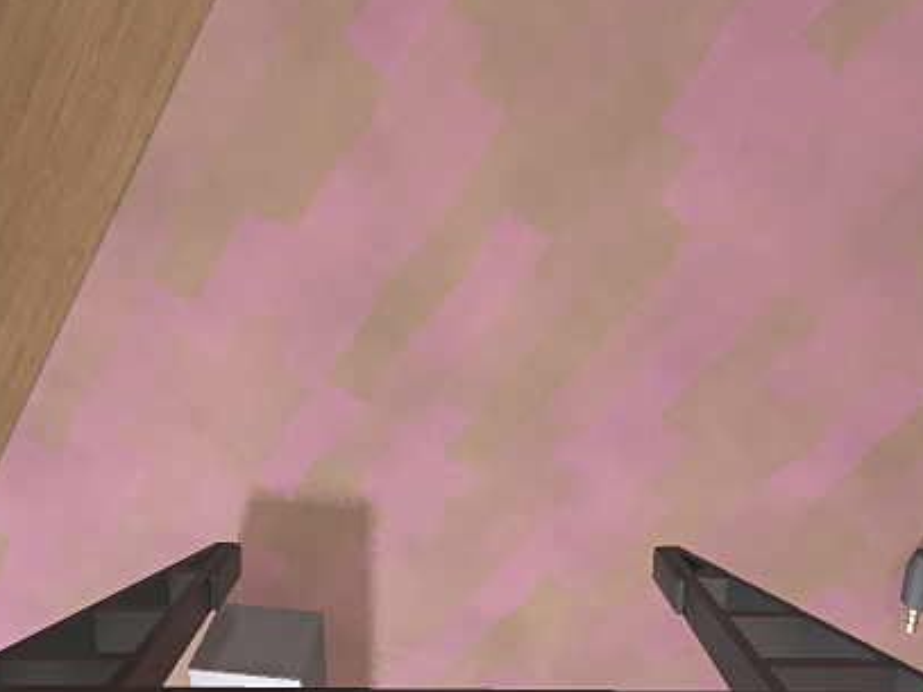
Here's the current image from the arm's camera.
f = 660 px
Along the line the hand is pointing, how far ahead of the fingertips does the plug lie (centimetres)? 6.6
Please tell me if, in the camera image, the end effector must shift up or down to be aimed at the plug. down
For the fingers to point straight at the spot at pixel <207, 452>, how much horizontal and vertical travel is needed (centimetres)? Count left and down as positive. (+9.0, -0.2)
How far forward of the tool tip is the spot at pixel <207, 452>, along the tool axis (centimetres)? 8.3
